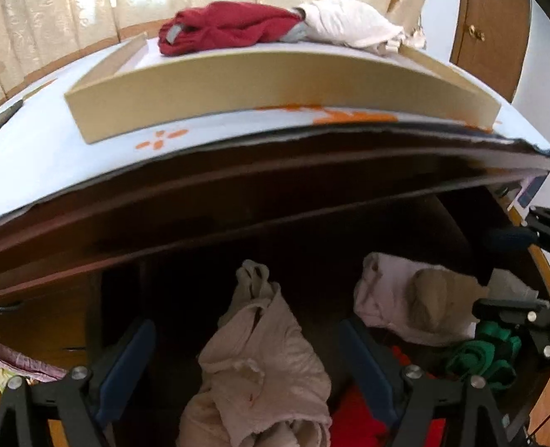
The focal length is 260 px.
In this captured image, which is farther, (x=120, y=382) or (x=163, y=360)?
(x=163, y=360)

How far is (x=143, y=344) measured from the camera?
8.7 cm

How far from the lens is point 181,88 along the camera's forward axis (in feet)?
0.290

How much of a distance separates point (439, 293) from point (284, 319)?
129 mm

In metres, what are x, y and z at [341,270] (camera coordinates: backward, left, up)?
(-0.235, -0.064, -0.043)

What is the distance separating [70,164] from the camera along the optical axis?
0.079 metres

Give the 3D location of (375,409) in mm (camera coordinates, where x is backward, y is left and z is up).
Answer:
(-65, -37, -61)

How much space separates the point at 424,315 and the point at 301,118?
17.8 centimetres

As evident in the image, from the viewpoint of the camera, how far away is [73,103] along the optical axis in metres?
0.073

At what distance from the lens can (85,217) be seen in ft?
0.244

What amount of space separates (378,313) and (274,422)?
131 mm

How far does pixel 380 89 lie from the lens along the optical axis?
108 millimetres

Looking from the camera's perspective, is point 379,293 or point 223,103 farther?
point 379,293

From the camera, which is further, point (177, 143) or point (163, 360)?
point (163, 360)

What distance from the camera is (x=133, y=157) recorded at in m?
0.078

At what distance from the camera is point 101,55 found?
0.989ft

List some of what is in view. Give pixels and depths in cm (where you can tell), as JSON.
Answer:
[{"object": "shallow cardboard tray", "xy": [278, 87], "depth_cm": 9.9}, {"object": "dark red garment", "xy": [228, 28]}]
